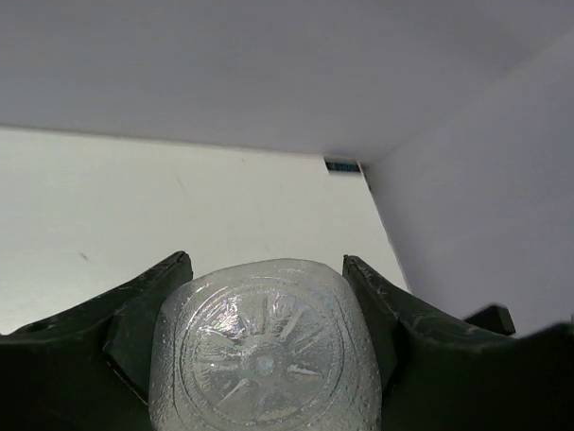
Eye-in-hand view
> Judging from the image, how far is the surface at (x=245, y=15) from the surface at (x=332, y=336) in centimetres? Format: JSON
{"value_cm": 37.8}
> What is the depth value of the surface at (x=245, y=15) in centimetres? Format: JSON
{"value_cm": 39.0}
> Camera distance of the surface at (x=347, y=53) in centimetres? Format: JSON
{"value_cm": 49.6}
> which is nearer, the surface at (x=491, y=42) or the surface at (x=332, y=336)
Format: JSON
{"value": "surface at (x=332, y=336)"}
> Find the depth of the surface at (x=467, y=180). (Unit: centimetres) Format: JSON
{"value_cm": 72.9}
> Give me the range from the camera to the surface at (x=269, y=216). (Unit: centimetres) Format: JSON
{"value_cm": 62.1}
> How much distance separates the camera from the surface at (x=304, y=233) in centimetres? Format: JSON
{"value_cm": 65.5}
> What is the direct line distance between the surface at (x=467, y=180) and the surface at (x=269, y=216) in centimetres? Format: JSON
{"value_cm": 40.4}
